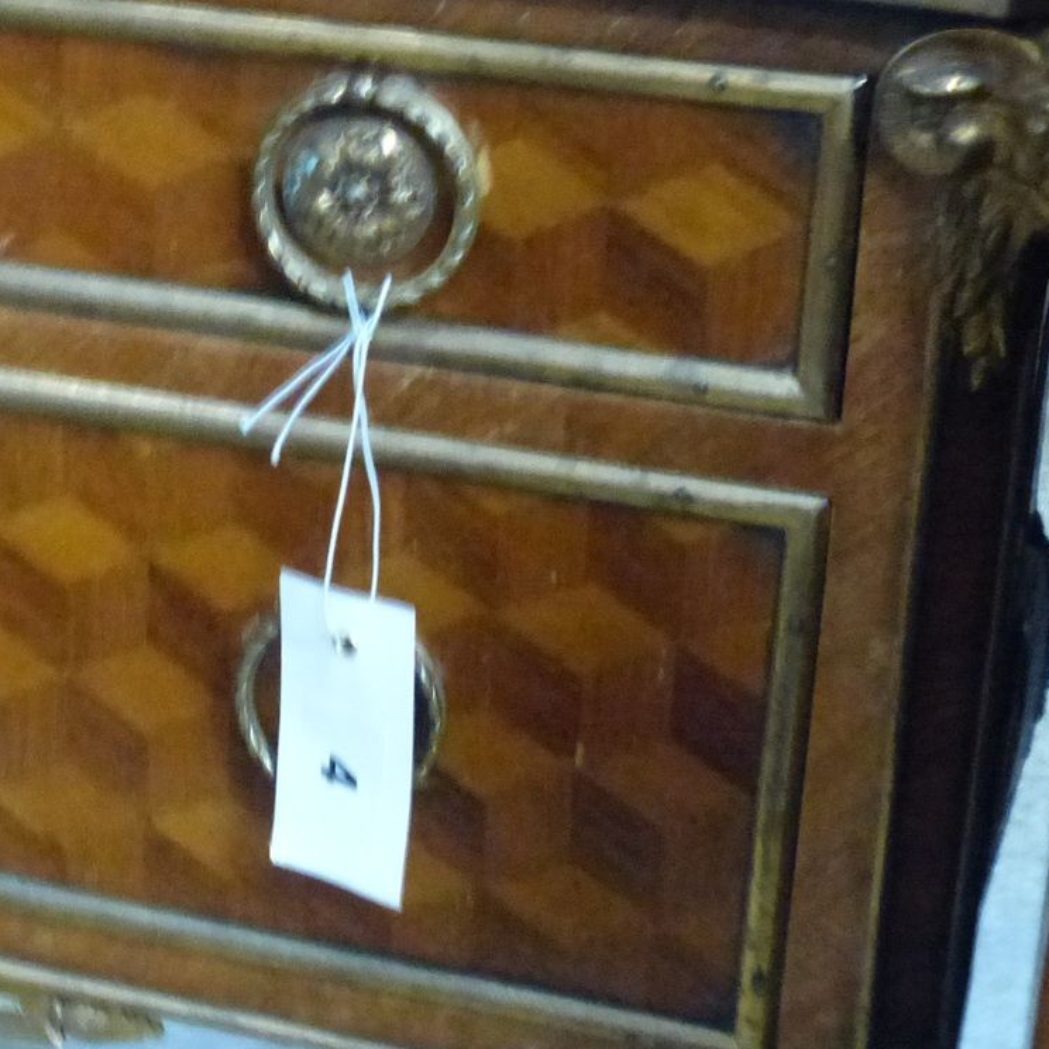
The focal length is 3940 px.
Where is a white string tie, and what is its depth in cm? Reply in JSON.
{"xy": [361, 418], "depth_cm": 94.2}
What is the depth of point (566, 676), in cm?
94.9
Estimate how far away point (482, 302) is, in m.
0.931
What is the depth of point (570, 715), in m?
0.952
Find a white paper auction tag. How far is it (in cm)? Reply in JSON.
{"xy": [343, 738], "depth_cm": 96.4}
